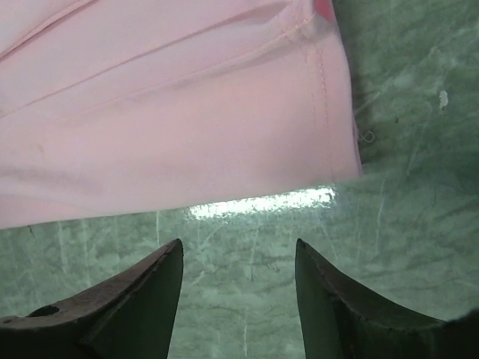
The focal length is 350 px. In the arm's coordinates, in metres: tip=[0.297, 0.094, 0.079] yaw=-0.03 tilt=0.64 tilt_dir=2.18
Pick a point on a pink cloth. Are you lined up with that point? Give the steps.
Pink cloth: at (106, 104)
Where the gripper would land, going straight down: (289, 198)
Offset right in the image ~ -0.128 m
Offset up in the image ~ 0.049 m
Image right, in the arm's axes = (cos(yaw), sin(yaw)) = (cos(-0.03), sin(-0.03)) = (1.000, -0.030)
Image up, in the arm's axes = (-sin(yaw), cos(yaw)) = (0.030, 1.000)
Move = offset right * image right + offset up * image up = -0.128 * (1.000, -0.030) + 0.049 * (0.030, 1.000) = (-0.127, 0.053) m
New position = tip + move = (0.297, 0.094) + (-0.127, 0.053) = (0.170, 0.147) m
Distance to move = sqrt((-0.127)**2 + 0.053**2) = 0.138 m
Lined up (within 0.02 m)? 0.138 >= 0.02, so no
